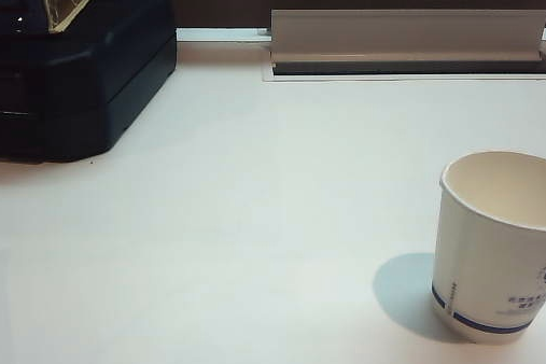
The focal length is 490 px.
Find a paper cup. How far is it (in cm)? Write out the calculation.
Pixel: (518, 212)
Opposite edges: (507, 341), (522, 154)
Apparent size = √((522 − 507)² + (341 − 154)²) = 188 px
Actual size ≈ 10.1 cm
Depth = focal length × actual size ÷ apparent size = 490 × 10.1 ÷ 188 = 26.3 cm
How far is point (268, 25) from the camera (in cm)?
69.1
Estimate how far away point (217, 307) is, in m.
0.288
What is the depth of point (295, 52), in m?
0.673
